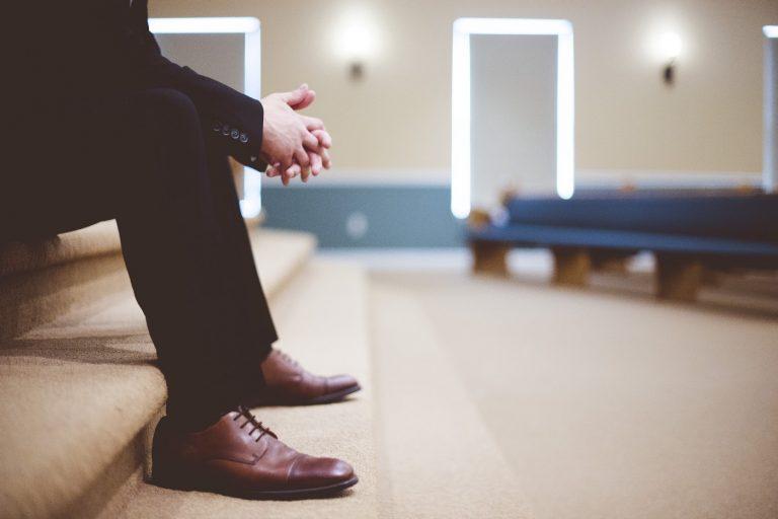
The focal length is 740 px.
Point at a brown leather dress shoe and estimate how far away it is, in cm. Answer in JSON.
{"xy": [241, 462], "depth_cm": 103.9}
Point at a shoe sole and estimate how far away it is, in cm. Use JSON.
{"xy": [269, 494], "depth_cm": 104.2}
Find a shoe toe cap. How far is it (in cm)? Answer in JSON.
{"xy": [320, 471], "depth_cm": 105.2}
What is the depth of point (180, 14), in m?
1.301
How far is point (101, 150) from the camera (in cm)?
101.6
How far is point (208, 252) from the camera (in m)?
1.025
